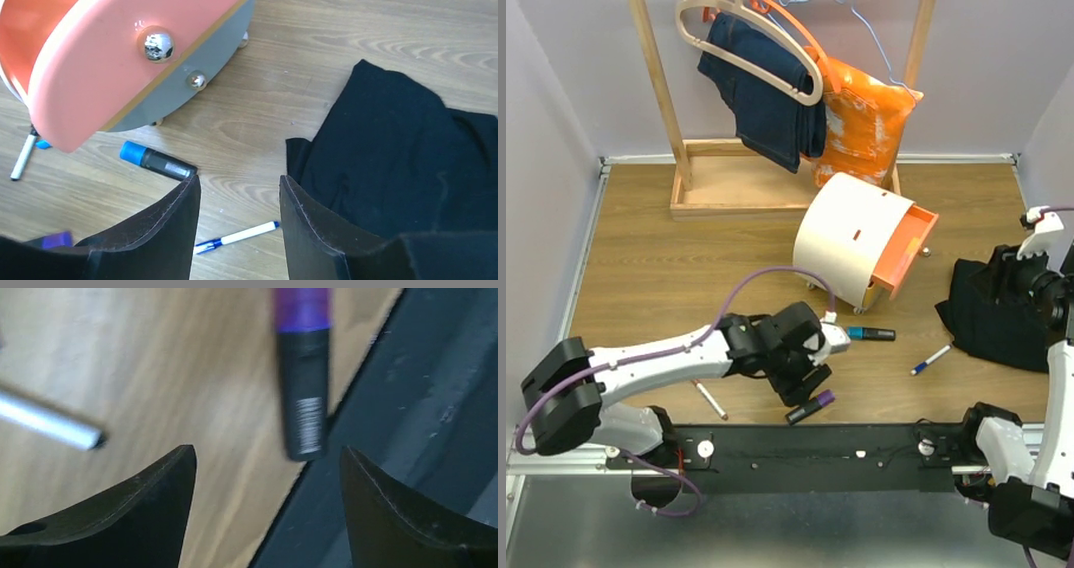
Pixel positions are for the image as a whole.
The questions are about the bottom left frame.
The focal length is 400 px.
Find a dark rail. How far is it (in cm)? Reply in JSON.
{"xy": [444, 390], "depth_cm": 23.2}
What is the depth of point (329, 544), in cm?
25.8
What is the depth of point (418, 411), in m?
0.234
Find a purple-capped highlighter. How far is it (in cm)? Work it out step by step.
Location: (302, 369)
Edge pixels: (277, 360), (329, 358)
Size in the image = √((329 - 277)² + (360 - 358)²) = 52 px
Actual size ≈ 2.5 cm
Distance from the camera = focal length × actual size / size in the image = 400 × 2.5 / 52 = 19.2 cm
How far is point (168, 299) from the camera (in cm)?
18.1
